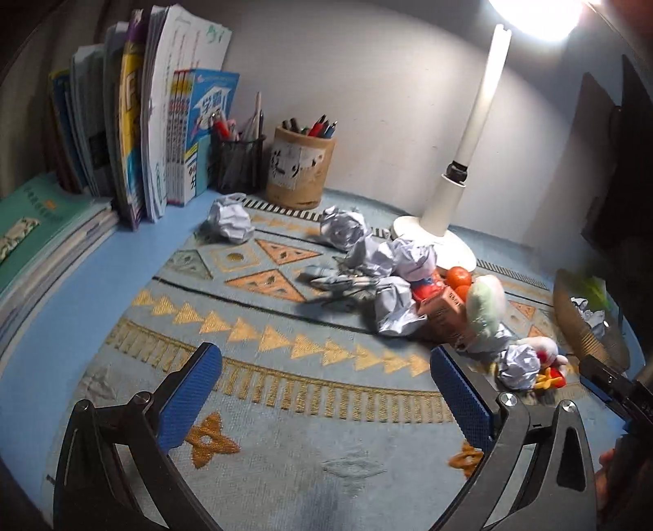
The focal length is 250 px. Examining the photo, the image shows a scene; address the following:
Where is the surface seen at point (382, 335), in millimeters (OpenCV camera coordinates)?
(56, 60, 231)

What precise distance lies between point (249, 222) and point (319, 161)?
14.6 centimetres

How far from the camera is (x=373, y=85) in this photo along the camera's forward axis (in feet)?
1.08

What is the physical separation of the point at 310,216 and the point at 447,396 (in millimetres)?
337

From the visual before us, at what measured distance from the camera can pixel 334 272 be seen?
28.7 centimetres

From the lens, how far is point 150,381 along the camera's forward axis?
0.14m

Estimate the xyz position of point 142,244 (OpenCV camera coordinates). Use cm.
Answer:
(-22.5, -3.5, 25.1)

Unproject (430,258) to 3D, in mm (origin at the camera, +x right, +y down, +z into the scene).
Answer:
(118, -16, 259)

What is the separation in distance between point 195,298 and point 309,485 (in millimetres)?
184

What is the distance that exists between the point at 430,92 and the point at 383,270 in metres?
0.33

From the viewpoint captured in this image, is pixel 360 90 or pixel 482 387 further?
pixel 360 90

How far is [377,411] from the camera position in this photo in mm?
168

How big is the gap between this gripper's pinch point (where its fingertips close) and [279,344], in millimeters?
83

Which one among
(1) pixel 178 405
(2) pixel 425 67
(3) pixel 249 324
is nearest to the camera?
(1) pixel 178 405

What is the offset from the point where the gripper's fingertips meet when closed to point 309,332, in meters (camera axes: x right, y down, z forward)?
(-0.013, 0.018, 0.086)

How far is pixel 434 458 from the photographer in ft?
0.46

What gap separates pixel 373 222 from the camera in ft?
1.37

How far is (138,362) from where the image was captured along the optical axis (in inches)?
5.84

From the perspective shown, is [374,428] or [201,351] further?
[374,428]

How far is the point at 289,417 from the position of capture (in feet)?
0.50

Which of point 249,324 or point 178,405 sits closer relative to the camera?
point 178,405

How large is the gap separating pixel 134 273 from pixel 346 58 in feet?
1.45

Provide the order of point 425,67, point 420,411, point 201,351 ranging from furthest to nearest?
point 425,67, point 420,411, point 201,351

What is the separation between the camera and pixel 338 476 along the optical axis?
12.5cm

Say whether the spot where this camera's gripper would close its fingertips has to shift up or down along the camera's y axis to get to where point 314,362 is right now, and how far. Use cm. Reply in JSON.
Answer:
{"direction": "down", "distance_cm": 3.8}

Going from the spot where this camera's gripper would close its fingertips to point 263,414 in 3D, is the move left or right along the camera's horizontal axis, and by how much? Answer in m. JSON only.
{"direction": "left", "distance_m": 0.042}

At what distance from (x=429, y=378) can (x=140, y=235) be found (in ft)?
1.22
